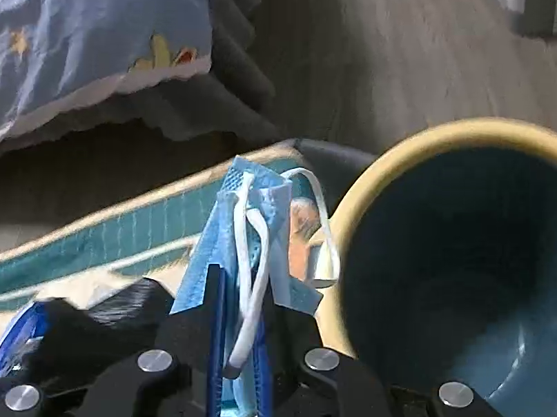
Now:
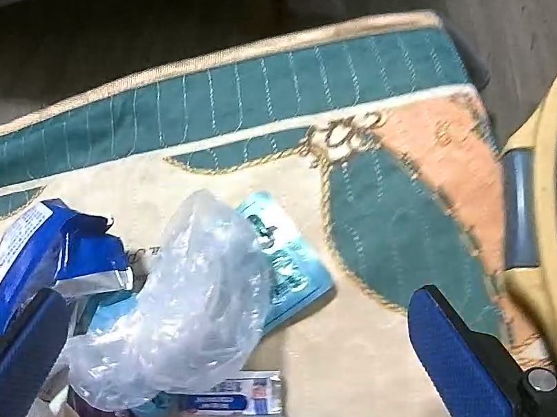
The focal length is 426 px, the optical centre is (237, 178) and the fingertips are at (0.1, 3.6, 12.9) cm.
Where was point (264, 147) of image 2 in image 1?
[162, 260]
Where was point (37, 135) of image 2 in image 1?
[33, 257]
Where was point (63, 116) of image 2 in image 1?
[49, 245]
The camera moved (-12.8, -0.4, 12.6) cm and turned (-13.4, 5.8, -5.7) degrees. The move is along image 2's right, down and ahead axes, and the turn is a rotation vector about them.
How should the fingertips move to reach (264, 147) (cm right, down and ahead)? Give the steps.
In image 1: (162, 260)
Lens distortion: small
Without the rotation = (162, 260) rotated by (13.4, -5.8, 5.7) degrees = (115, 150)
Disparity in x = 115 − 264 = -149 px
Pixels from centre = 115 − 237 = -122 px
Depth = (focal length × move right − pixels from centre × move ahead) ÷ disparity = (426 × (-12.8) − (-122) × 12.6) ÷ (-149) = (-5452.8 − (-1537.2)) ÷ (-149) = -3915.6 ÷ (-149) = 26.3 cm
Right of the camera = (x − centre x) × depth ÷ focal length = (264 − 237) × 26.3 ÷ 426 = 1.7 cm
Down from the camera = (y − centre y) × depth ÷ focal length = (147 − 178) × 26.3 ÷ 426 = -1.9 cm
Offset = (right, down, depth) − fingertips = (1.7, -1.9, 26.3) − (0.1, 3.6, 12.9) = (1.6, -5.5, 13.4) cm
Between the fingers? no
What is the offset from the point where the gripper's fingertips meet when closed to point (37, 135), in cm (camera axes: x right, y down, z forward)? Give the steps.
In image 1: (33, 257)
Lens distortion: too large to triangulate
Depth by eye ≈ 29.8 cm
Right of the camera ≈ -15.2 cm
Down from the camera ≈ -3.3 cm
Offset = (right, down, depth) − fingertips = (-15.2, -3.3, 29.8) − (0.1, 3.6, 12.9) = (-15.3, -6.9, 16.9) cm
Between the fingers? no
